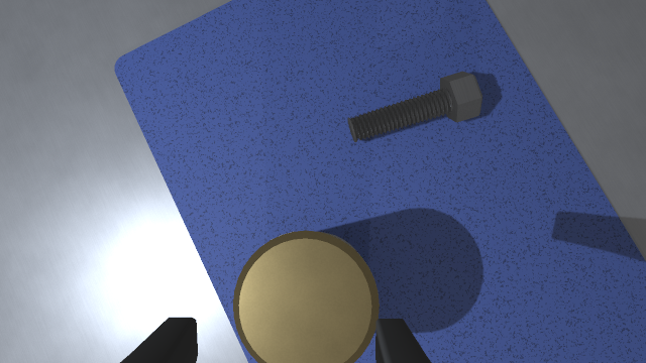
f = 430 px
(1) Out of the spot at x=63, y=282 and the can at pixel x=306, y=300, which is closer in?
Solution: The can at pixel x=306, y=300.
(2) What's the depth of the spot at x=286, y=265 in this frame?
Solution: 21.5 cm.
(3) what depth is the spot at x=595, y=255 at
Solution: 31.4 cm.
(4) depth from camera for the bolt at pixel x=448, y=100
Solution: 31.1 cm.
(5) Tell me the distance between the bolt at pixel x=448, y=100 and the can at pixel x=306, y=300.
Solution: 18.3 cm.
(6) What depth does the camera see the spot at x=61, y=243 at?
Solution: 33.6 cm.
